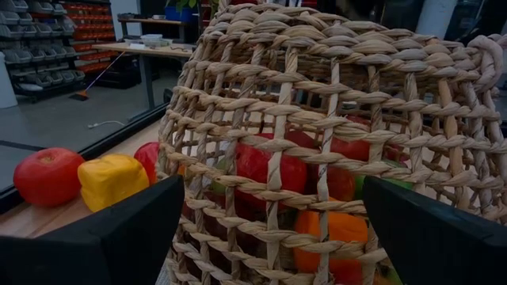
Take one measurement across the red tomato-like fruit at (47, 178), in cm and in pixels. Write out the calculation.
Actual span ≈ 7.5 cm
Edge pixels: (43, 206), (52, 148)
Apparent span = sqrt((52 - 43)^2 + (206 - 148)^2) = 59 px
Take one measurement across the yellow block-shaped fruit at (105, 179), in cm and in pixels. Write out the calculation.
Actual span ≈ 7.9 cm
Edge pixels: (81, 191), (140, 164)
Apparent span = sqrt((140 - 81)^2 + (191 - 164)^2) = 65 px
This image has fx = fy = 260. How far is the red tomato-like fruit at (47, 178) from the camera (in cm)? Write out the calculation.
Distance = focal length * actual span / apparent span = 260 * 7.5 / 59 = 33.1 cm
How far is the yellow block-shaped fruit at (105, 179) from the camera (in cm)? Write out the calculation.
Distance = focal length * actual span / apparent span = 260 * 7.9 / 65 = 31.6 cm
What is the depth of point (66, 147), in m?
2.36
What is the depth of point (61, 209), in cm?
33.3
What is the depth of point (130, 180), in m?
0.32
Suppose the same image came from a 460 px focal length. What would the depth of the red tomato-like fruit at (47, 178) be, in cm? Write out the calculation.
Distance = focal length * actual span / apparent span = 460 * 7.5 / 59 = 58.5 cm
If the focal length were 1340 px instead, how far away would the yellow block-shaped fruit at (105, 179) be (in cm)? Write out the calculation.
Distance = focal length * actual span / apparent span = 1340 * 7.9 / 65 = 162.9 cm
